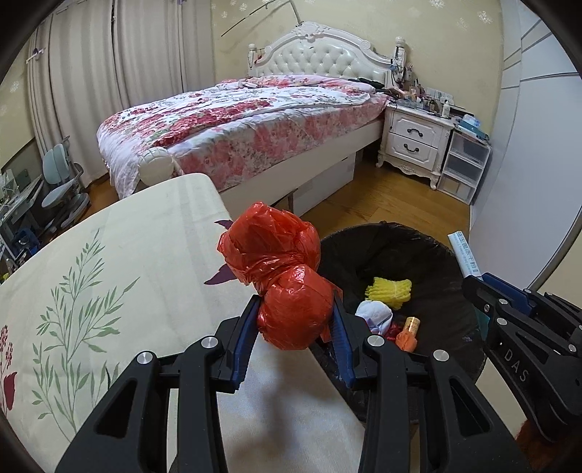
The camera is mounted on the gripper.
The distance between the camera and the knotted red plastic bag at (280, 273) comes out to 103 millimetres.
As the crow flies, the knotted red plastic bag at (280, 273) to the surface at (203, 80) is 3321 millimetres.
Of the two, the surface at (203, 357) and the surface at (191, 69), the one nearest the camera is the surface at (203, 357).
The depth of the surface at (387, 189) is 1435 millimetres.
